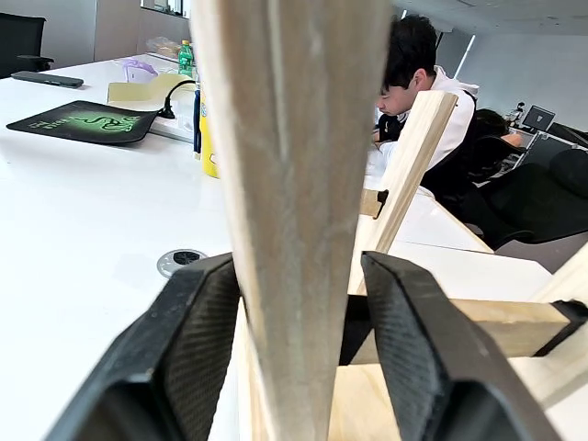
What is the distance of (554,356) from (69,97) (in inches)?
40.90

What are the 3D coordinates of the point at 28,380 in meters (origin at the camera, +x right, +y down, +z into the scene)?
(-0.193, 0.100, 0.194)

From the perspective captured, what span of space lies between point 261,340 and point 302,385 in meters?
0.02

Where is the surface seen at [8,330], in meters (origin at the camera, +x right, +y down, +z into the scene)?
(-0.233, 0.071, 0.218)

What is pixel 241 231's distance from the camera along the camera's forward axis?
59 mm

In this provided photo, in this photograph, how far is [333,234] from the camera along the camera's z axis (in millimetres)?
61

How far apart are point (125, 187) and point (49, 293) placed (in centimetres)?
22.5

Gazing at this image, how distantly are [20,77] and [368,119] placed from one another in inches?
45.78

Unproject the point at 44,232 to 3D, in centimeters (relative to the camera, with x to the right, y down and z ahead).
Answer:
(-29.0, -0.9, 31.5)

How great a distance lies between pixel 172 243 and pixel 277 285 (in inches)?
12.81

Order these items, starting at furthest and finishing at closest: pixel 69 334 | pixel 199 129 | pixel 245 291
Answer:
pixel 199 129
pixel 69 334
pixel 245 291

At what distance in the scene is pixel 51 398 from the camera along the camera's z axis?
18.9 centimetres

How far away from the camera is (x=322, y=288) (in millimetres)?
67

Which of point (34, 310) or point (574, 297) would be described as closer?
point (574, 297)

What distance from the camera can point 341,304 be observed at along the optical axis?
7.2 centimetres

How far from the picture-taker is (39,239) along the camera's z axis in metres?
0.30

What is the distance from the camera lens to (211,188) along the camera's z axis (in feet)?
1.64

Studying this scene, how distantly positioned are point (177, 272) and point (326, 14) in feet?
0.21

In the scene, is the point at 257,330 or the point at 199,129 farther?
the point at 199,129

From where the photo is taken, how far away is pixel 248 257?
2.43 inches

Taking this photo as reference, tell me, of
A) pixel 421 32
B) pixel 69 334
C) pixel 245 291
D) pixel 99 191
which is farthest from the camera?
pixel 421 32

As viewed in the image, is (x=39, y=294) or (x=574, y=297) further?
(x=39, y=294)

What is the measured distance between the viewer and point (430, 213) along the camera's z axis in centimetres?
64.9
